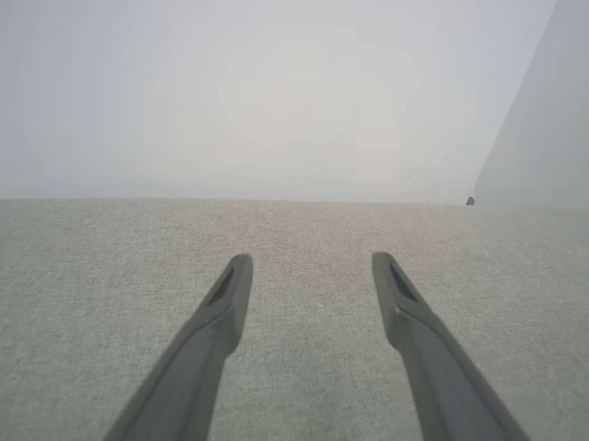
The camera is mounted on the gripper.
the depth at the spot at pixel (47, 306) (mm)? Answer: From the lens, the spot at pixel (47, 306) is about 187 mm away.
Estimate the camera's range to the spot at pixel (253, 401). Answer in mm. Answer: From the viewpoint of this photo, the spot at pixel (253, 401) is 146 mm away.
what's the real distance the spot at pixel (424, 18) to the spot at pixel (128, 223)
Answer in mm. Answer: In the real scene, the spot at pixel (424, 18) and the spot at pixel (128, 223) are separated by 505 mm, point to point.
how far between the spot at pixel (47, 306) and the spot at pixel (253, 401)
Answer in mm. Answer: The real-world distance between the spot at pixel (47, 306) and the spot at pixel (253, 401) is approximately 142 mm.
